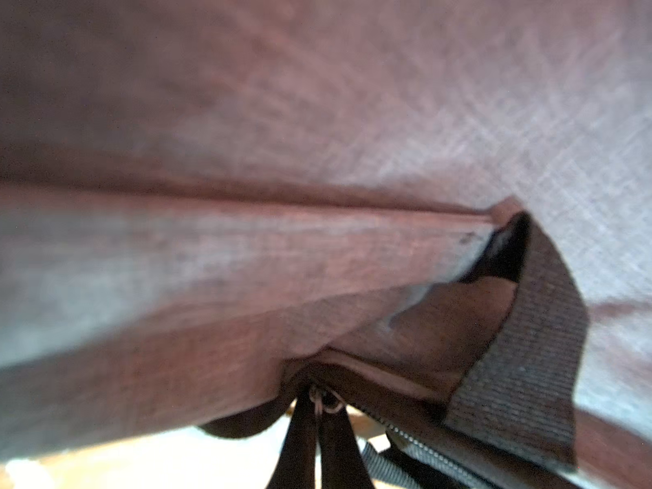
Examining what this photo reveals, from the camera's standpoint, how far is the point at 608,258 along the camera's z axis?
8.2 cm

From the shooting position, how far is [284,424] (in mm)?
109

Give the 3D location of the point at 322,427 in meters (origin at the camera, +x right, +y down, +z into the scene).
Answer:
(-0.001, 0.045, 0.073)

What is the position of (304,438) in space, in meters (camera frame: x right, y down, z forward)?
(-0.006, 0.046, 0.069)

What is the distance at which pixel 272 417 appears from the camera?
9.5cm

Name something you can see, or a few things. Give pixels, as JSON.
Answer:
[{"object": "little open zipper", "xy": [415, 444]}, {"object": "handle strap", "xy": [530, 338]}]

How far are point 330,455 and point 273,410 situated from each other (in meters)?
0.04

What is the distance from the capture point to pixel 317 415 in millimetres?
77

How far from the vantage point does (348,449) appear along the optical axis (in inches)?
2.59

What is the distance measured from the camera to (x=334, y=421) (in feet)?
0.24

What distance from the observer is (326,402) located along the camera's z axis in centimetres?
8.2

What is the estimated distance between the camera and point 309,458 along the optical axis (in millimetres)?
65
